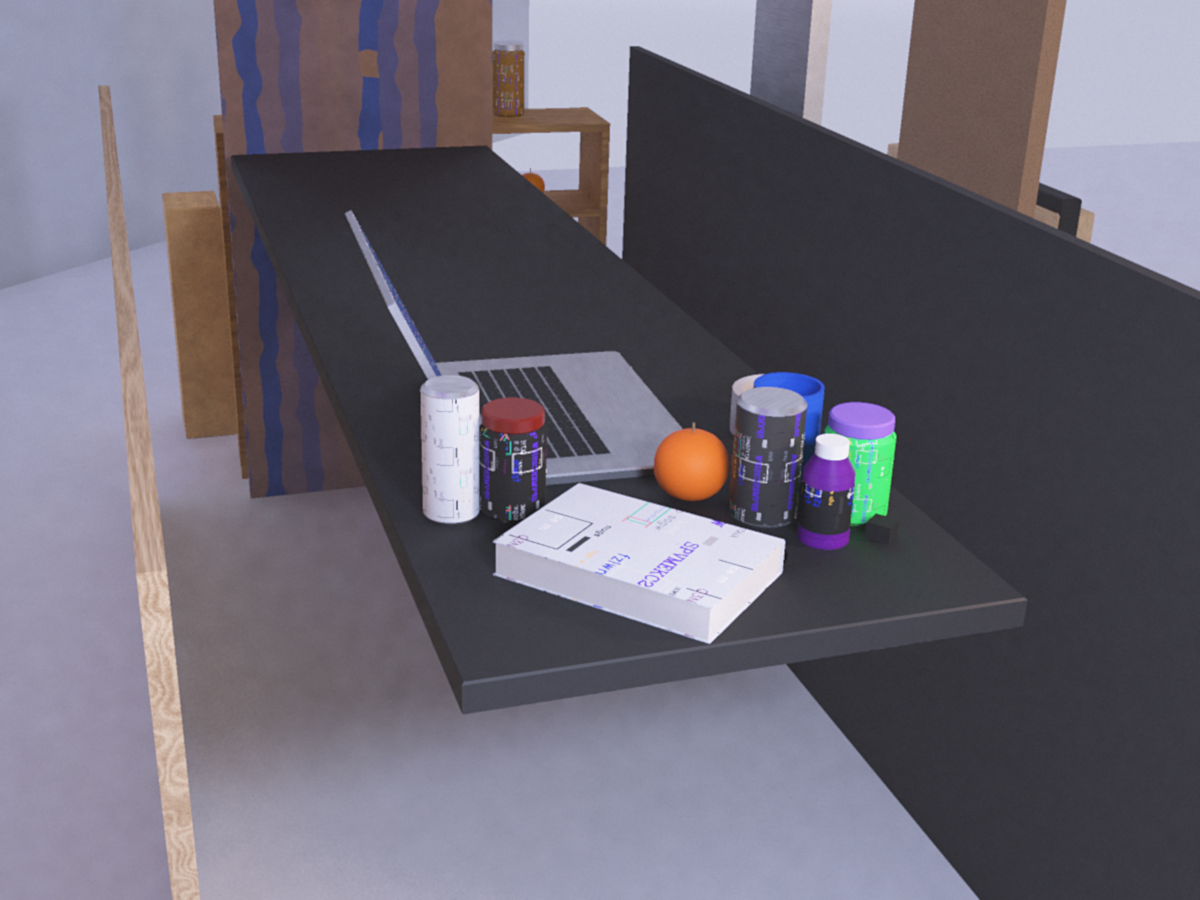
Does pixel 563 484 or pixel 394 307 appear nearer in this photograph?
pixel 394 307

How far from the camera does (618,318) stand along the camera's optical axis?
1.950 m

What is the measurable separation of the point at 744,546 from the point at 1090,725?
0.673 meters

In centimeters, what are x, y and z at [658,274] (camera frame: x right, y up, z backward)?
(11.9, 35.6, -294.9)

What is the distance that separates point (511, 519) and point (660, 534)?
15.8cm

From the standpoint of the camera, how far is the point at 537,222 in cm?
239.7

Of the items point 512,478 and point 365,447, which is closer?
point 512,478

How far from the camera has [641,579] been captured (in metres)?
1.214

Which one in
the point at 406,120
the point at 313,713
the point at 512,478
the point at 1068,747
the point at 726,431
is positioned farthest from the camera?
the point at 406,120

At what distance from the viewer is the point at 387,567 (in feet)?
9.247

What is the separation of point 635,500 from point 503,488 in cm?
12.4

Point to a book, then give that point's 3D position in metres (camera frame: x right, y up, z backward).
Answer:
[641,560], at (0.036, -0.095, -1.245)

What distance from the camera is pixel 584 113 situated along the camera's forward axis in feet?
10.398

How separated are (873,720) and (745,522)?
3.177 ft

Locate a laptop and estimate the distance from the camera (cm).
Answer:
(572, 391), 166.5 cm

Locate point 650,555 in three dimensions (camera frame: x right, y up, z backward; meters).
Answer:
(0.044, -0.091, -1.254)

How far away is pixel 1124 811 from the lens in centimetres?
166.7

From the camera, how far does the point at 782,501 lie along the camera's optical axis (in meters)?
1.370

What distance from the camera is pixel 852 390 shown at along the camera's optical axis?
2199 millimetres
